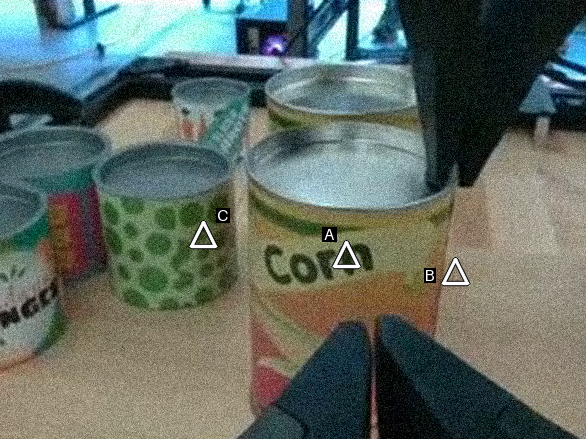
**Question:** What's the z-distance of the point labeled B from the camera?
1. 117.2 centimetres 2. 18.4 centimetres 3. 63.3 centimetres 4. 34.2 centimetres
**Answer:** 4

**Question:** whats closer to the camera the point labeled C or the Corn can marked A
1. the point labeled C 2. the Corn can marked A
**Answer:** 2

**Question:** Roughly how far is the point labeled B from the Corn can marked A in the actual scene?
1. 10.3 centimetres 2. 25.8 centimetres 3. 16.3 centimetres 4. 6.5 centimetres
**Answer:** 3

